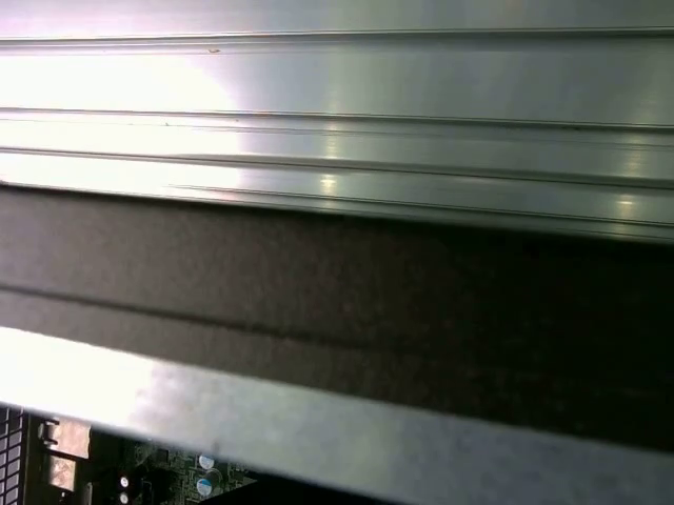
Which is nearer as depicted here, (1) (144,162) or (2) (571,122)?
(2) (571,122)

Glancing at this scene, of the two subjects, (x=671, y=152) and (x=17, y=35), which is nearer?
(x=671, y=152)

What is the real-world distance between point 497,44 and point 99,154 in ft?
0.685

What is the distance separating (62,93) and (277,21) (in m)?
0.130

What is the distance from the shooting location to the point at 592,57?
0.533 ft

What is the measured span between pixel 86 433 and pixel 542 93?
240mm

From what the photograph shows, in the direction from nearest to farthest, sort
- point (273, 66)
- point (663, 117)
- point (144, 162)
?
point (663, 117) → point (273, 66) → point (144, 162)

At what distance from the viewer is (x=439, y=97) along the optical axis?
0.178 meters

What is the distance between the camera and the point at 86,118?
22.9 centimetres

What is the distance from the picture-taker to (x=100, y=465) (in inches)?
7.71

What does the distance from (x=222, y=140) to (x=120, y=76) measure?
6.7 centimetres

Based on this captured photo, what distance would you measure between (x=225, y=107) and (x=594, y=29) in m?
0.162

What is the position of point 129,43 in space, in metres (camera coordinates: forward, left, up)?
(0.214, 0.107, 0.113)

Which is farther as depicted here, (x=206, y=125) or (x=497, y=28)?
(x=206, y=125)

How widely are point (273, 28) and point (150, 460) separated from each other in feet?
0.712

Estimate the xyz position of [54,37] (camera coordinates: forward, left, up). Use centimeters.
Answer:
(22.7, 15.4, 12.3)

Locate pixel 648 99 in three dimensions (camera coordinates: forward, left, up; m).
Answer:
(0.158, -0.120, 0.062)

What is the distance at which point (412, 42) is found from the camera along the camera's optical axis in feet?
0.581

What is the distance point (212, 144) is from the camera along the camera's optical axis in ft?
0.695

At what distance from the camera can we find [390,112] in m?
0.184

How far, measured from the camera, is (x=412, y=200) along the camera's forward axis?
0.625 ft

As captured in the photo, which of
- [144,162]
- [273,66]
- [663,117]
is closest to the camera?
[663,117]

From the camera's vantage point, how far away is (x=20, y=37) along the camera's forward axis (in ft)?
0.767
